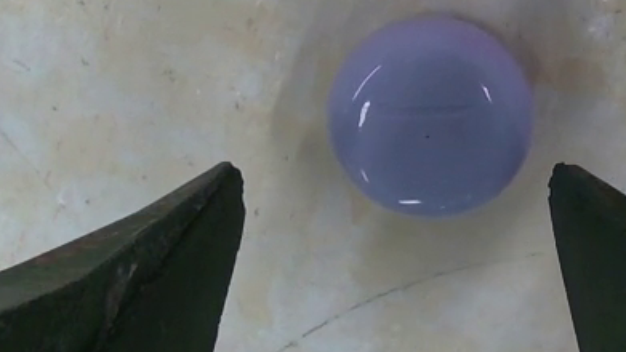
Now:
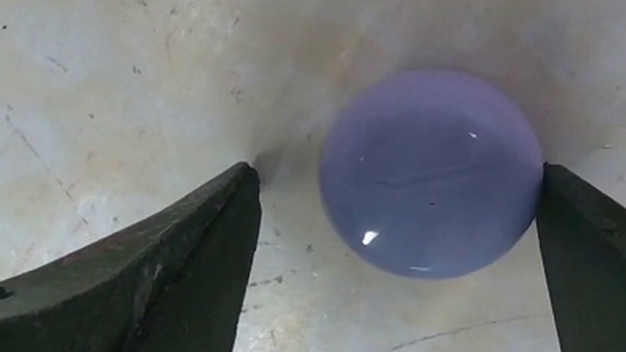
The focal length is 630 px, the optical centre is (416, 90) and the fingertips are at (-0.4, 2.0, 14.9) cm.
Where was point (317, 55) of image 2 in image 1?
[231, 29]
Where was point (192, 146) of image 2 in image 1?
[141, 126]
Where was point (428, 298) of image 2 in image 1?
[371, 255]
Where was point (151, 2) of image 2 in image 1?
[87, 1]
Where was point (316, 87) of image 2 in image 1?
[235, 58]
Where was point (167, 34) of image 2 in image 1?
[104, 27]
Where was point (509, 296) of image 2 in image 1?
[451, 246]
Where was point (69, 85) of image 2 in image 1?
[33, 83]
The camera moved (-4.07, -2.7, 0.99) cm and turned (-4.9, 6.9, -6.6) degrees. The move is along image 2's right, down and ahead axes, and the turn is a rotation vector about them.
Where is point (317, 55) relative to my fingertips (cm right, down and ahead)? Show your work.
Match in image 1: (231, 29)
Lens distortion: small
With the camera's turn undone = (231, 29) rotated by (4.9, -6.9, 6.6) degrees = (154, -57)
Shift in x = 154 - 317 = -163 px
Pixels from centre = 154 - 416 = -262 px
Depth = (focal length * move right - pixels from centre * move ahead) / shift = (630 * (-4.07) - (-262) * 0.99) / (-163) = (-2564.1 - (-259.38)) / (-163) = -2304.72 / (-163) = 14.1 cm
Right of the camera = (x - centre x) * depth / focal length = (317 - 416) * 14.1 / 630 = -2.2 cm
Down from the camera = (y - centre y) * depth / focal length = (55 - 90) * 14.1 / 630 = -0.8 cm
From the fingertips = (right, down, depth) - fingertips = (-2.2, -0.8, 14.1) - (-0.4, 2.0, 14.9) = (-1.8, -2.8, -0.8) cm
Between the fingers? no
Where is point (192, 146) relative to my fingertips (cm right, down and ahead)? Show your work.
Match in image 1: (141, 126)
Lens distortion: small
With the camera's turn undone = (141, 126) rotated by (4.9, -6.9, 6.6) degrees = (46, 34)
Shift in x = 46 - 192 = -146 px
Pixels from centre = 46 - 416 = -370 px
Depth = (focal length * move right - pixels from centre * move ahead) / shift = (630 * (-4.07) - (-370) * 0.99) / (-146) = (-2564.1 - (-366.3)) / (-146) = -2197.8 / (-146) = 15.1 cm
Right of the camera = (x - centre x) * depth / focal length = (192 - 416) * 15.1 / 630 = -5.4 cm
Down from the camera = (y - centre y) * depth / focal length = (146 - 90) * 15.1 / 630 = 1.3 cm
From the fingertips = (right, down, depth) - fingertips = (-5.4, 1.3, 15.1) - (-0.4, 2.0, 14.9) = (-5.0, -0.7, 0.2) cm
Between the fingers? maybe
